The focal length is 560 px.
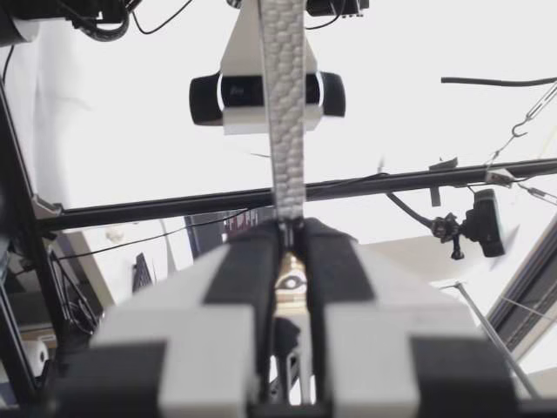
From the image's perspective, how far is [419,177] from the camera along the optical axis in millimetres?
769

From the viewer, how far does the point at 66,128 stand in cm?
83.4

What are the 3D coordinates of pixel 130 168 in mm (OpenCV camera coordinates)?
(-261, -59, 879)

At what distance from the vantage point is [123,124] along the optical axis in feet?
2.811

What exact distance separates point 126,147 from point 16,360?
37.9 cm

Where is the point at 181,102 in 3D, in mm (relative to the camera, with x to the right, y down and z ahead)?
(-178, -162, 866)

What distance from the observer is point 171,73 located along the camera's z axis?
851 mm

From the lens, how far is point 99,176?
34.25 inches

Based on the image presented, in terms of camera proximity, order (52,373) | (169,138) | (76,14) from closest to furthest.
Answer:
(76,14), (52,373), (169,138)

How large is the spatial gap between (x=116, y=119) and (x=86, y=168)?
89 millimetres

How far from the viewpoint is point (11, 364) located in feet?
1.924

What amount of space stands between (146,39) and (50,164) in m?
0.231

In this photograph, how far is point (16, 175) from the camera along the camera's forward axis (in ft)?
2.149

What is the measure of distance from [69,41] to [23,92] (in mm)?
124

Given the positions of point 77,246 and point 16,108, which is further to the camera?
point 77,246

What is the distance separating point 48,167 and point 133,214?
0.567ft

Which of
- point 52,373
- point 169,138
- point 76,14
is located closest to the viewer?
point 76,14

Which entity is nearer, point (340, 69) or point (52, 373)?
point (52, 373)

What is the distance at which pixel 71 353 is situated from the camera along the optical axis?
73.1 cm

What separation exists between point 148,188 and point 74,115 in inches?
6.17

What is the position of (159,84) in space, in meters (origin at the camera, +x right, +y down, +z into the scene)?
(-0.209, -0.186, 0.852)

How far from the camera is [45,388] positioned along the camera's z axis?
2.097 ft
